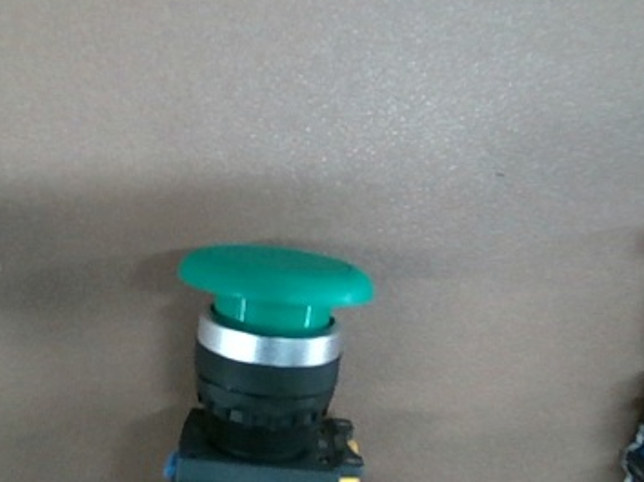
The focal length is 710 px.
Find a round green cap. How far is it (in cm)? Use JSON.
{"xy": [275, 291], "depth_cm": 12.7}
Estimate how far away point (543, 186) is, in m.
0.158
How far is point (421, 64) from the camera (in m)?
0.153
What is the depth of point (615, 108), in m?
0.157
